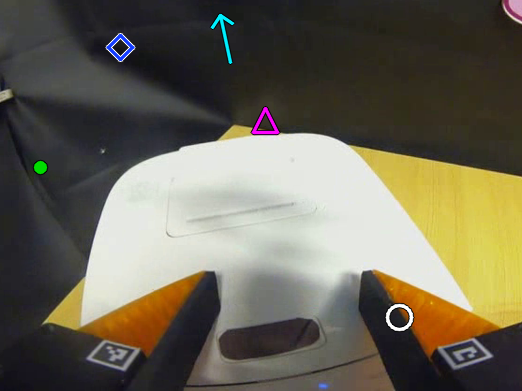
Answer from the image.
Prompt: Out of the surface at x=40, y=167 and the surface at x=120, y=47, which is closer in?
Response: the surface at x=120, y=47

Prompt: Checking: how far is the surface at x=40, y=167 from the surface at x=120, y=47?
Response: about 397 mm

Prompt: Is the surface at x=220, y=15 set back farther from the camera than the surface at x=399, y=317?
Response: yep

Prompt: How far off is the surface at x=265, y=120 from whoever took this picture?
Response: about 548 mm

